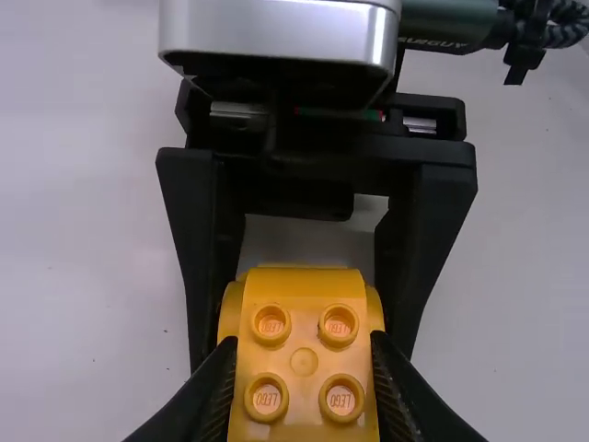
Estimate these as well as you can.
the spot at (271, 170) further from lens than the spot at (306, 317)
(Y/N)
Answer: Y
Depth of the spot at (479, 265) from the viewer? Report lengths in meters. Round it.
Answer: 0.17
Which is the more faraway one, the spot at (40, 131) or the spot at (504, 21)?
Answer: spot at (40, 131)
